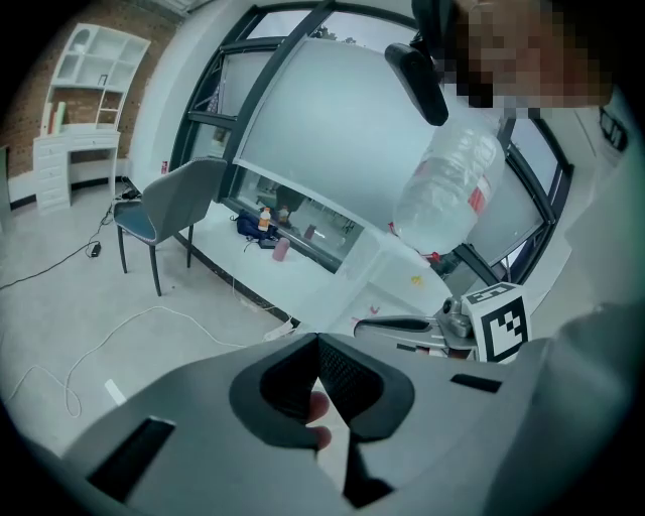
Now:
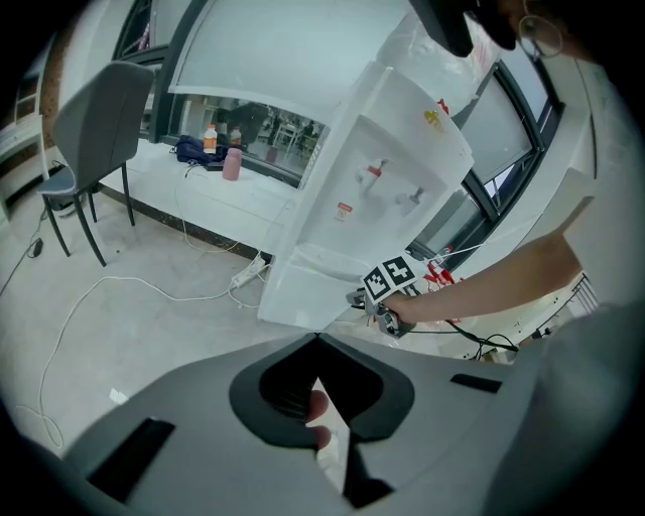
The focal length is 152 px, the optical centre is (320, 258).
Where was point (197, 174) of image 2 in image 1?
[252, 251]
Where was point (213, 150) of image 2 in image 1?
[265, 228]
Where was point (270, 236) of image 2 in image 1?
[303, 307]
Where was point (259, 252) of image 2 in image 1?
[290, 318]
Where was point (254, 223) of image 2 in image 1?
[291, 296]
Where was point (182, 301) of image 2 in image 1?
[224, 345]
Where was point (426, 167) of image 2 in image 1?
[411, 305]
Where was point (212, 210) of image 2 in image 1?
[260, 279]
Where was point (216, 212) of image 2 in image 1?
[263, 281]
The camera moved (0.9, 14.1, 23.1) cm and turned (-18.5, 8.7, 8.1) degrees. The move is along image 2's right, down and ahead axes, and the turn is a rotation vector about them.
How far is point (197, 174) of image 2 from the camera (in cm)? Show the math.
Same point in image 1: (252, 251)
Lens distortion: too large to triangulate
Estimated depth ≈ 53.2 cm
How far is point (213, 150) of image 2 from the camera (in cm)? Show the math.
Same point in image 1: (265, 228)
Lens distortion: too large to triangulate
Estimated depth ≈ 63.5 cm
